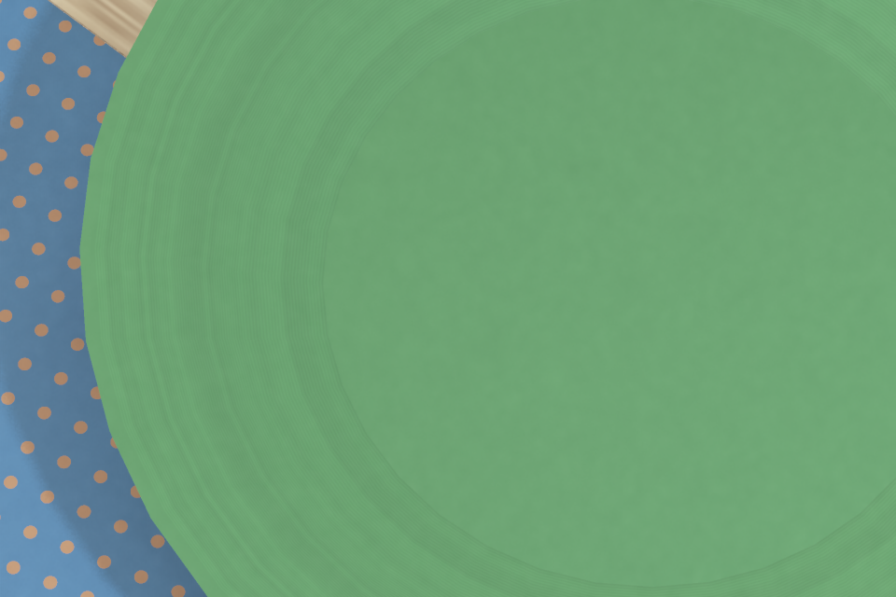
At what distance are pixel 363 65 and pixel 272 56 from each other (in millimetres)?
20

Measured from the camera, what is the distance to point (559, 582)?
0.800 metres

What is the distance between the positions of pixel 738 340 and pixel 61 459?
0.470 feet

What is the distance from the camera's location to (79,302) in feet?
2.717

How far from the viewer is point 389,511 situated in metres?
0.804

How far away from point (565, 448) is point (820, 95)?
98 mm

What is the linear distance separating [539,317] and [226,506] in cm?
8.1

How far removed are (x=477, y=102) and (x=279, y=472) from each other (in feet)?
0.317

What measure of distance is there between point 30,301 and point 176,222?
37 millimetres

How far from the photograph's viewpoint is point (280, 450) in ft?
2.638

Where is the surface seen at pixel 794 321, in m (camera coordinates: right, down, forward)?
(0.073, 0.005, 0.824)

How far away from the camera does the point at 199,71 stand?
0.828 metres

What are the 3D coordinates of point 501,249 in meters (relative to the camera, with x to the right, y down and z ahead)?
(0.011, -0.010, 0.829)

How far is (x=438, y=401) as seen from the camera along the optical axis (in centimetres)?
81.6

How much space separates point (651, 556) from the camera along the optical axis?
80.4cm

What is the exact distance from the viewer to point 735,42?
848 mm

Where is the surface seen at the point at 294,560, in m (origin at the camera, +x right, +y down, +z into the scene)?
(-0.031, 0.053, 0.790)

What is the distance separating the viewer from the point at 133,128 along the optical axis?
819 millimetres
